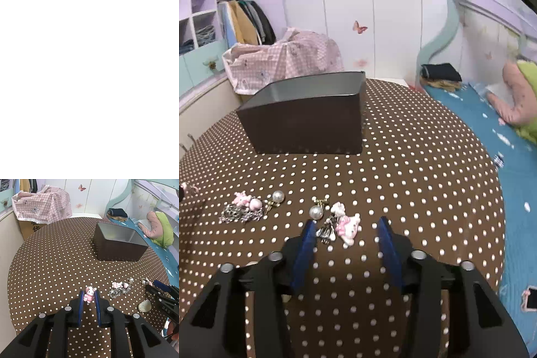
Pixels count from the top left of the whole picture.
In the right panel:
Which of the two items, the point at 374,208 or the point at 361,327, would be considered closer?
the point at 361,327

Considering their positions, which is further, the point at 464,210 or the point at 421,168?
the point at 421,168

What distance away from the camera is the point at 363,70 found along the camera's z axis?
4.301 feet

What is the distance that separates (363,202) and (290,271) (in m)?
0.089

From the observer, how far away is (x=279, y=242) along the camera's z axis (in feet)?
0.393

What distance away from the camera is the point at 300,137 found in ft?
0.562

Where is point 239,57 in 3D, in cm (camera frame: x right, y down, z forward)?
(-68.3, -74.0, 63.5)

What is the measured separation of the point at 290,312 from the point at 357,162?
150mm

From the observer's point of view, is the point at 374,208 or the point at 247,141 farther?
the point at 247,141

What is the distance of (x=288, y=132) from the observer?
168mm

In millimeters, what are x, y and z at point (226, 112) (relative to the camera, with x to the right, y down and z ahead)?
(-772, -406, 735)

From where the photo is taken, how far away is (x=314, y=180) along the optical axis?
16.2 centimetres

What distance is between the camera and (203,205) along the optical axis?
144 mm

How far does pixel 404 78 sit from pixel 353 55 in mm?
504

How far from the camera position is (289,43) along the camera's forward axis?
600mm

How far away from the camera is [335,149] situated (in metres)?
0.180

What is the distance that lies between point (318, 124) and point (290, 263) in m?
0.129
